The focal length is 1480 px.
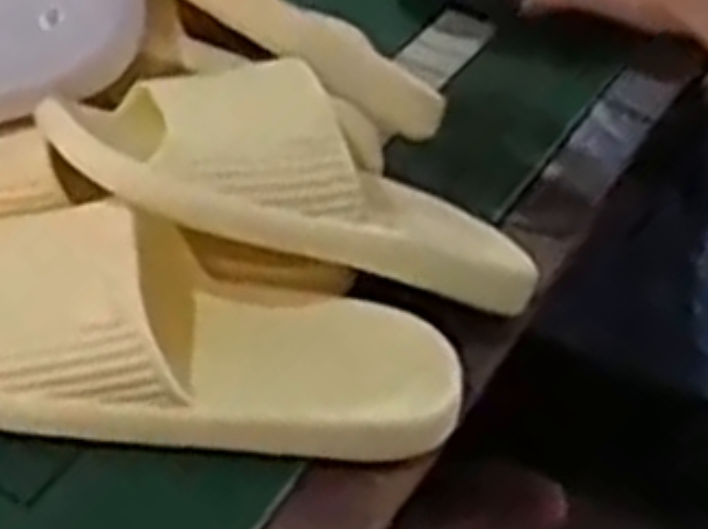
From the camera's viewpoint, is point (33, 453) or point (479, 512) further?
point (479, 512)

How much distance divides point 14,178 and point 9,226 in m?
0.031

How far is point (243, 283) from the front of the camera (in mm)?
715

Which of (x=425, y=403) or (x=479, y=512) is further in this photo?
(x=479, y=512)

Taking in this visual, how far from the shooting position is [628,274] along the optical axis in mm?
1147

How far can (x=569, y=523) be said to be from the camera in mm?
1543

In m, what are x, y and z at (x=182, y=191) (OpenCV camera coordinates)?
(-0.077, -0.033, 0.657)

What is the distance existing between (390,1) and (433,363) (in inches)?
18.86

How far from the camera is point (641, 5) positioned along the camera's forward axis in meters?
0.952

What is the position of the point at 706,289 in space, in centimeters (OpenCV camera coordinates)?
(26.4, 1.9, 114.1)

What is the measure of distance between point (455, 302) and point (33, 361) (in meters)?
0.218

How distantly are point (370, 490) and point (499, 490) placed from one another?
899 mm

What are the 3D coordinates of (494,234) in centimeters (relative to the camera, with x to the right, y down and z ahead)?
(7.4, -1.6, 79.4)

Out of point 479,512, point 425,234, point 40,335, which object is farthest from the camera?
point 479,512

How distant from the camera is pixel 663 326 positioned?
115.3cm

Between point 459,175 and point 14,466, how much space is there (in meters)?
0.497

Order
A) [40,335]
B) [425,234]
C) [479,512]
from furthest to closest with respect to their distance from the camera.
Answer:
1. [479,512]
2. [425,234]
3. [40,335]

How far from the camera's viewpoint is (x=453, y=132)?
3.404ft

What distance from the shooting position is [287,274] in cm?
70.6

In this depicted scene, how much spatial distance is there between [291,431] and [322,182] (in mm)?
116

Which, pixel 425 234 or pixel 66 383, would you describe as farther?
pixel 425 234

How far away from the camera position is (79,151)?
2.163 ft

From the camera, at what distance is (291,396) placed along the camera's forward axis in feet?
2.117
